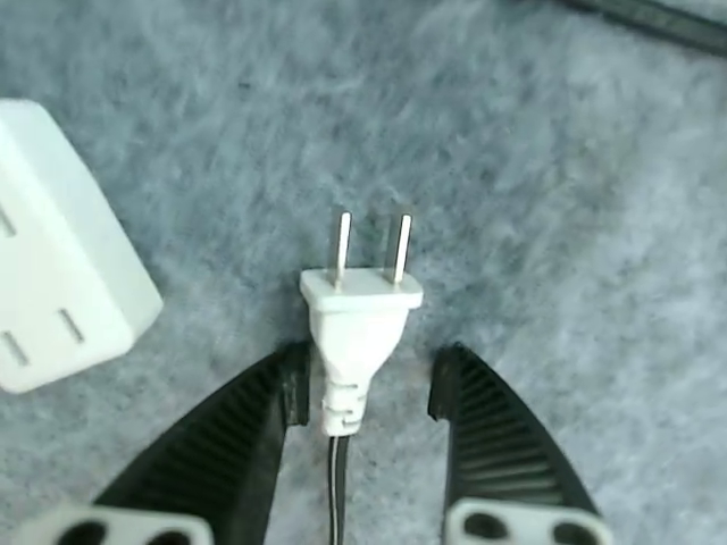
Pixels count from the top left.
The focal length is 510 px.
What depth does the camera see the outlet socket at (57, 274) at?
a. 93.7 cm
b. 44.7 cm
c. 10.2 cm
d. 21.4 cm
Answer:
c
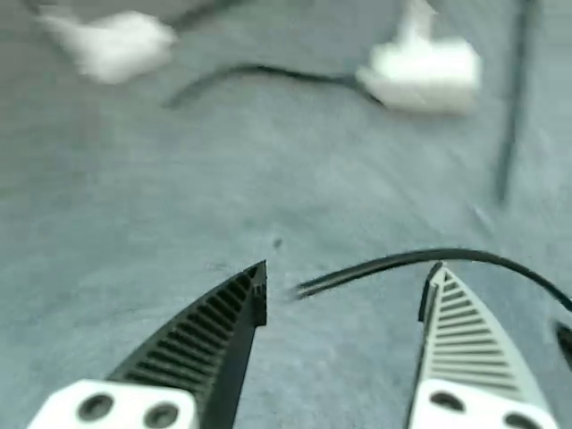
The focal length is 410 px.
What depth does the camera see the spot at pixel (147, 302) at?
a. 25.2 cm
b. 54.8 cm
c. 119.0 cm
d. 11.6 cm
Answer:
a
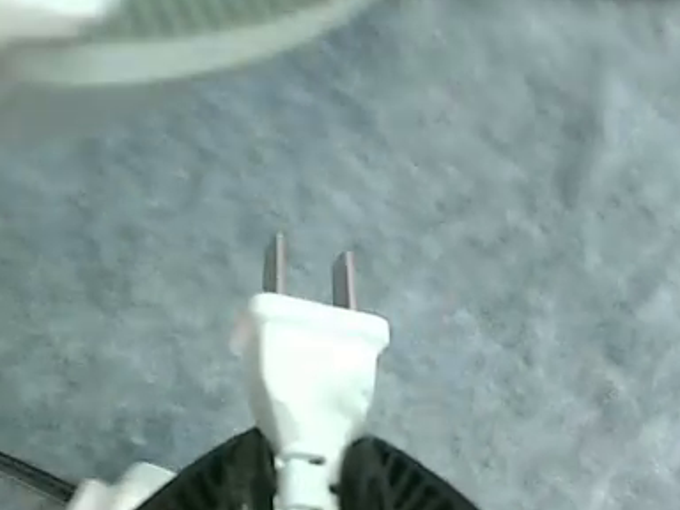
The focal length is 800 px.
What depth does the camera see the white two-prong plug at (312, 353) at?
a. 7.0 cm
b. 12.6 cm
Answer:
b
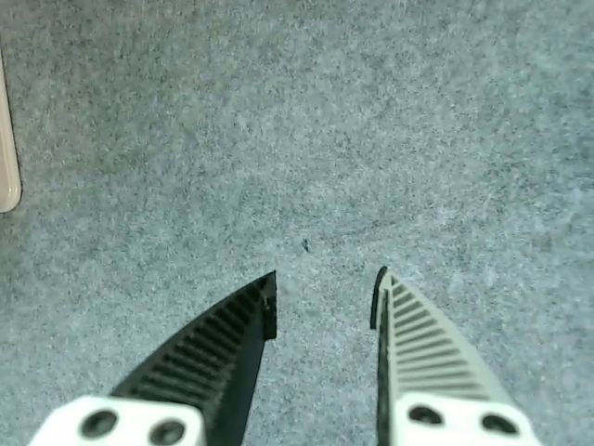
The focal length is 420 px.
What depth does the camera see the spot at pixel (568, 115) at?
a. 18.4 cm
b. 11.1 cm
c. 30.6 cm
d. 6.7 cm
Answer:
a
